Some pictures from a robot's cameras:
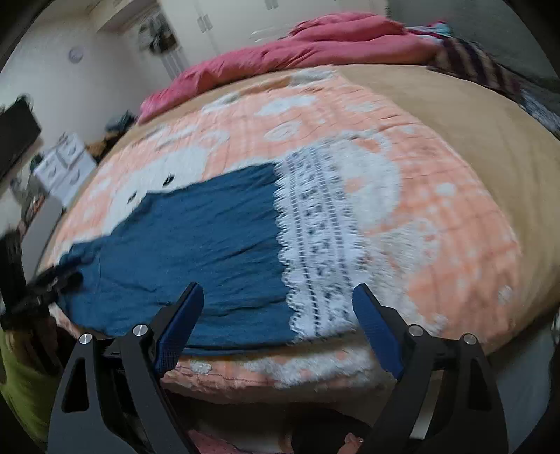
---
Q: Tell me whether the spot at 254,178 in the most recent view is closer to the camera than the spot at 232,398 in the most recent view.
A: no
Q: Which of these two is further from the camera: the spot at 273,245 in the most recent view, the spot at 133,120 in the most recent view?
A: My answer is the spot at 133,120 in the most recent view.
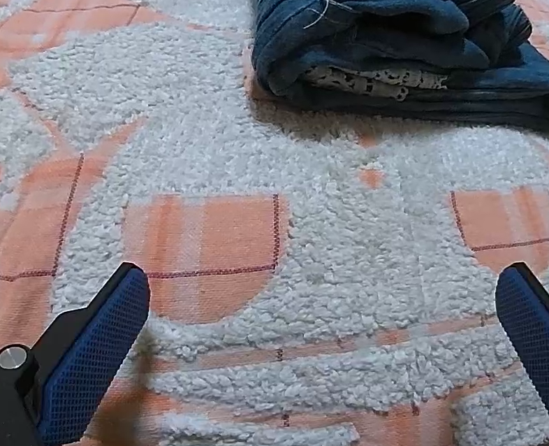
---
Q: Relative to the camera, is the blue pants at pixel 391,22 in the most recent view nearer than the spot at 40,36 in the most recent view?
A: yes
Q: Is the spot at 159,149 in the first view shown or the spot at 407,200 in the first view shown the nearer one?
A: The spot at 407,200 in the first view shown, by the look of it.
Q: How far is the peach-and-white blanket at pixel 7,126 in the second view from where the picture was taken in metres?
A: That's 0.155 m.
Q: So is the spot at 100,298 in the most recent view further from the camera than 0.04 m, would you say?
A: yes
